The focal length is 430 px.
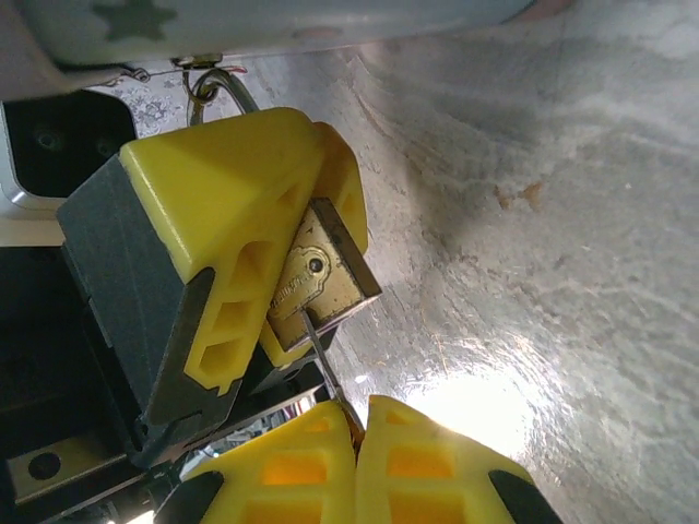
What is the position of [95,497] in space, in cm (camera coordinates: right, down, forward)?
(-6.2, 5.7, 10.2)

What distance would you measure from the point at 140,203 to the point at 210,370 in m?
0.039

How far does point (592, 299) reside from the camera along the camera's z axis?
62 mm

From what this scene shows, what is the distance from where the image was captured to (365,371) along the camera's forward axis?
0.193 meters

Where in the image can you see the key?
(324, 361)

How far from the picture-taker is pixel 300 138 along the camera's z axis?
3.50 inches

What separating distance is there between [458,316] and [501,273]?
2.3 cm

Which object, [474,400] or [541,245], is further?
[474,400]

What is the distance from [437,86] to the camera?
3.40 inches

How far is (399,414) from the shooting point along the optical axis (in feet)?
0.271

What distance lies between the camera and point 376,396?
0.091 metres

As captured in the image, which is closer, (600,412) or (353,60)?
(600,412)

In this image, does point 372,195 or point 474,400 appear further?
point 372,195

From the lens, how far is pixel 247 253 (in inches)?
3.60

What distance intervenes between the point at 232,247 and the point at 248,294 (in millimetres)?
14

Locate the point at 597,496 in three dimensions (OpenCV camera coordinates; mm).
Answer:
(41, 39, 71)

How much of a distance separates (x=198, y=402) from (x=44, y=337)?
4.5cm

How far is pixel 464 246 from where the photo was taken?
0.091m
